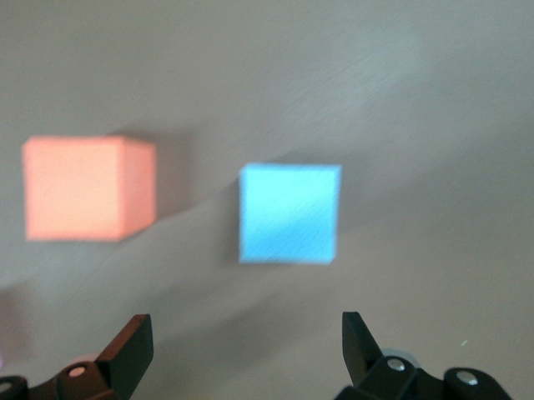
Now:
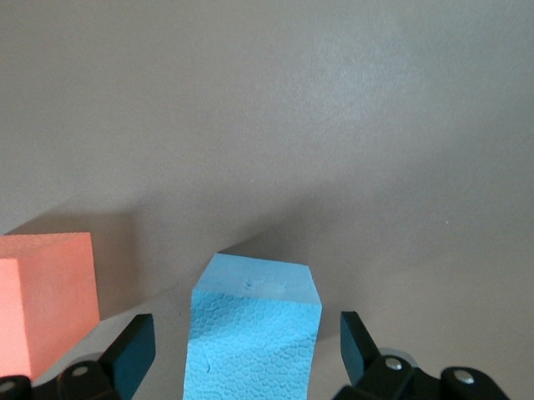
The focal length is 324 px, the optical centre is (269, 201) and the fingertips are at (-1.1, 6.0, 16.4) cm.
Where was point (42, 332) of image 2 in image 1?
[129, 202]
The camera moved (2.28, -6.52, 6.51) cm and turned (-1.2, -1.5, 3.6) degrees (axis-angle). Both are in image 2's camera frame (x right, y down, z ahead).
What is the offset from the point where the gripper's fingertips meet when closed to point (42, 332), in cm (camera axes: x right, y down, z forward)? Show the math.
Same point in image 1: (129, 202)
Lens distortion: small
Corrected for the turn = (129, 202) rotated by (1.2, 1.5, -3.6) degrees = (139, 204)
Parallax in y = 204 - 332 = -128 px
Pixels from centre = 204 - 201 = 3 px
Depth = (focal length * move down - pixels from centre * move ahead) / parallax = (324 * (-6.52) - 3 * 6.51) / (-128) = (-2112.48 - 19.53) / (-128) = -2132.01 / (-128) = 16.7 cm
Right of the camera = (x - centre x) * depth / focal length = (42 - 269) * 16.7 / 324 = -11.7 cm
Down from the camera = (y - centre y) * depth / focal length = (332 - 201) * 16.7 / 324 = 6.8 cm
From the fingertips = (right, down, depth) - fingertips = (-11.7, 6.8, 16.7) - (-1.1, 6.0, 16.4) = (-10.6, 0.8, 0.3) cm
Between the fingers? no
